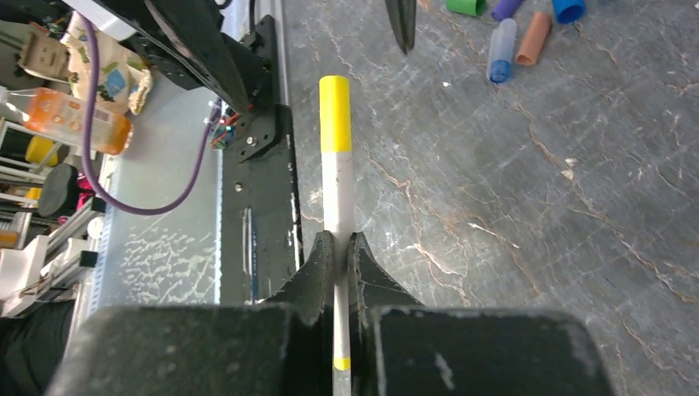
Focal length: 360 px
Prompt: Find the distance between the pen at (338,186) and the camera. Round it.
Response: 14 centimetres.

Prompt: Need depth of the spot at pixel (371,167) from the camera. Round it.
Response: 29 centimetres.

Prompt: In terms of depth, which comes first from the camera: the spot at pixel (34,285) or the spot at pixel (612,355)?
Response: The spot at pixel (612,355).

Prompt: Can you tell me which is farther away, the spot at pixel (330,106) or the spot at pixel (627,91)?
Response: The spot at pixel (627,91).

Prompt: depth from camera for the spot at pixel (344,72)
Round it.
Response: 34 centimetres.

